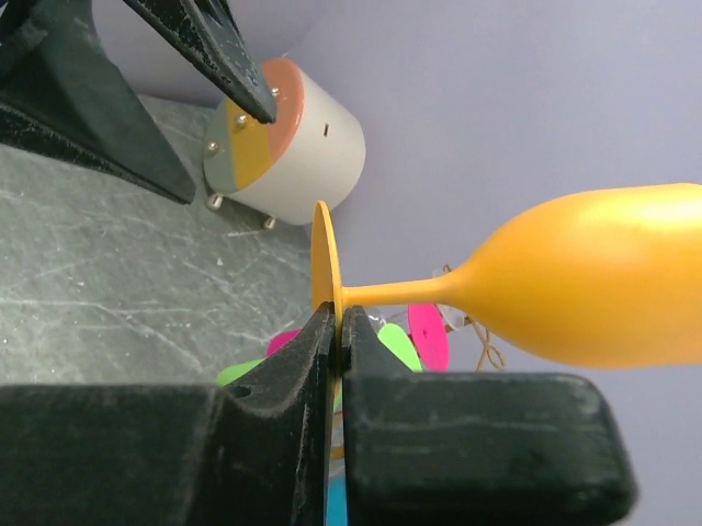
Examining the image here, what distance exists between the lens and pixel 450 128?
2.480 ft

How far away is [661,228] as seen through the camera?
0.526ft

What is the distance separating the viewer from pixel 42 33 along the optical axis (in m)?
0.136

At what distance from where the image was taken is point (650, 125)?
61.4 cm

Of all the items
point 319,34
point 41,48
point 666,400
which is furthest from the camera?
point 319,34

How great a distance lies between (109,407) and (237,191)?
678mm

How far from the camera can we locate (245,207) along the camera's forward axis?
0.819 meters

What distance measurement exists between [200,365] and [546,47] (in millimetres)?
698

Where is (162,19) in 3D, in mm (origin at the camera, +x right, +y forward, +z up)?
(-61, 132, 74)

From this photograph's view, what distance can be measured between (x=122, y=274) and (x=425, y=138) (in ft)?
1.769

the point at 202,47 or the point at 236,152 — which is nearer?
the point at 202,47

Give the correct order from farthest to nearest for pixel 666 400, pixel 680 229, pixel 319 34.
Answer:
pixel 319 34, pixel 666 400, pixel 680 229

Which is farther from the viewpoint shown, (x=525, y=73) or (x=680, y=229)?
(x=525, y=73)

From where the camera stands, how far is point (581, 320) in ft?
0.524

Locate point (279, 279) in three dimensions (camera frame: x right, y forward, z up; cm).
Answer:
(-14.9, 80.2, -3.7)

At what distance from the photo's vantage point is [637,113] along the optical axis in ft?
2.031

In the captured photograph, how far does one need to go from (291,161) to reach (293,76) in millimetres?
136

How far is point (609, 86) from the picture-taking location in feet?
2.070

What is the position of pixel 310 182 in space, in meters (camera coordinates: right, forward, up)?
(-0.078, 0.699, 0.126)

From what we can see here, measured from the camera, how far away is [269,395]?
0.075 metres

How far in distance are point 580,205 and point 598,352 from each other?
58 millimetres

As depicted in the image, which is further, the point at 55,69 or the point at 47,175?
the point at 47,175

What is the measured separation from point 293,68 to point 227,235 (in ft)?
0.970
